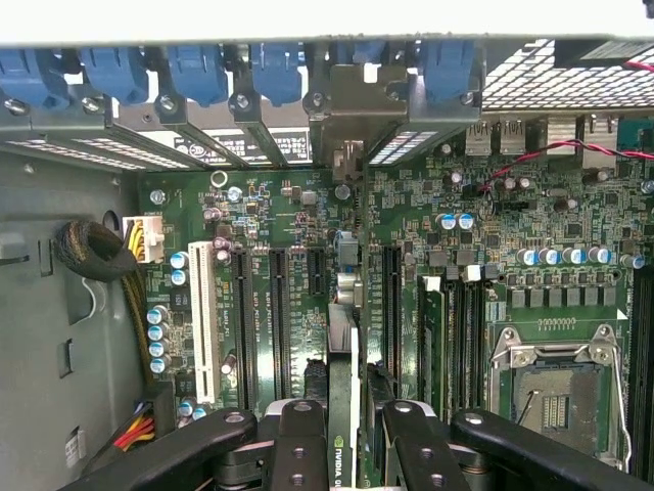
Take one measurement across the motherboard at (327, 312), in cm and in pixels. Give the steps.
Actual size: about 27.4 cm
Edge pixels: (152, 324), (640, 291)
Size in the image = sqrt((640 - 152)^2 + (324 - 291)^2) = 489 px
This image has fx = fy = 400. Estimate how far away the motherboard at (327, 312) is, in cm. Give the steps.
Depth = focal length * actual size / size in the image = 400 * 27.4 / 489 = 22.4 cm
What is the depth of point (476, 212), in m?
0.221
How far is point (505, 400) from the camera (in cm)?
23.0
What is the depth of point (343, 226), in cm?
22.1
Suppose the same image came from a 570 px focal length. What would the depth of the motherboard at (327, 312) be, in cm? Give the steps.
Depth = focal length * actual size / size in the image = 570 * 27.4 / 489 = 31.9 cm
